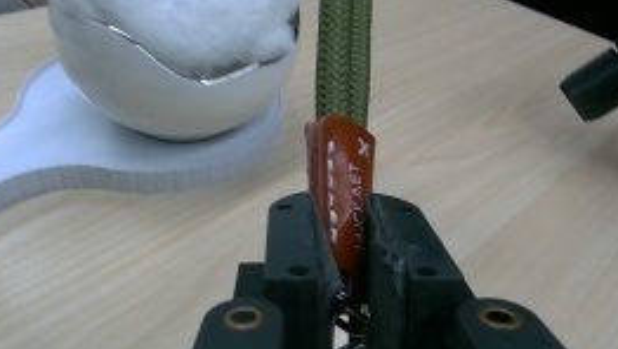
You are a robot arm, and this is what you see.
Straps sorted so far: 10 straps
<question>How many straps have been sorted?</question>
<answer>10 straps have been sorted so far.</answer>
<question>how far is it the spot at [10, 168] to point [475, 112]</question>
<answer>31.5 cm</answer>
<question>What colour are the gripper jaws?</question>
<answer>Dark green-black</answer>
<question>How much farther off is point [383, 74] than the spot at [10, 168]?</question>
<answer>16.3 cm</answer>
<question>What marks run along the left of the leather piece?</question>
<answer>A line of white stitches</answer>
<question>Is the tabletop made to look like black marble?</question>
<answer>No, the tabletop has a light wood-grain look.</answer>
